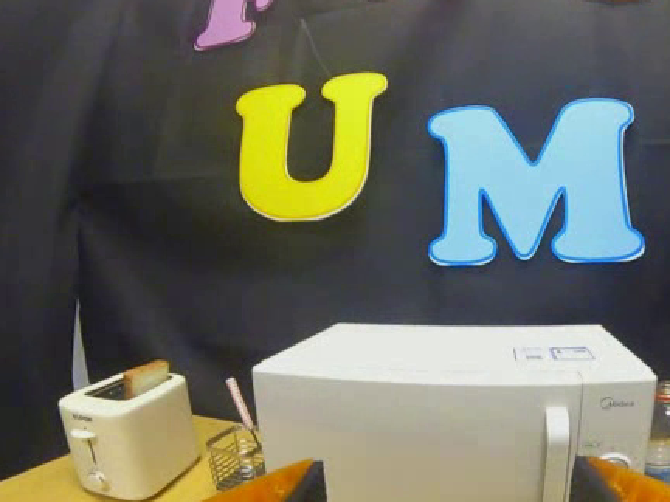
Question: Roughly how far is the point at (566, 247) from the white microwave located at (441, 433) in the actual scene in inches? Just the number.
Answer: 18

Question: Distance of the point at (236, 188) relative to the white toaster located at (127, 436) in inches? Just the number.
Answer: 22

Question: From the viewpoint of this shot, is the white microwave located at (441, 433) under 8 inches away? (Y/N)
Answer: N

